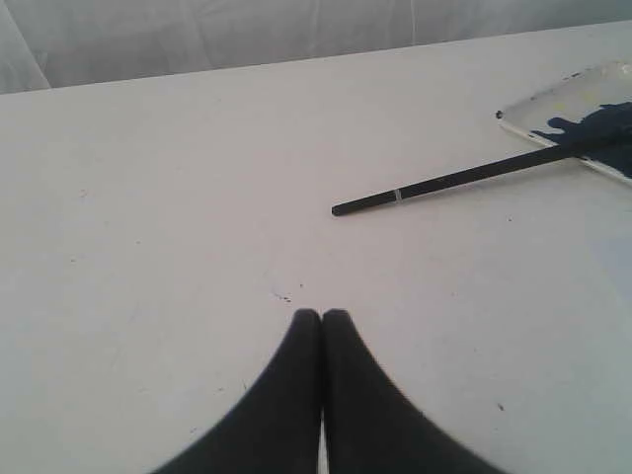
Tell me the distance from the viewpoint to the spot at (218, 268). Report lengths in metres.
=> 0.370
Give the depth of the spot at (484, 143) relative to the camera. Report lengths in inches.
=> 18.3
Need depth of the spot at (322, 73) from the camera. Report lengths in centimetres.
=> 65.4
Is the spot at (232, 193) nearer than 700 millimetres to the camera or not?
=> yes
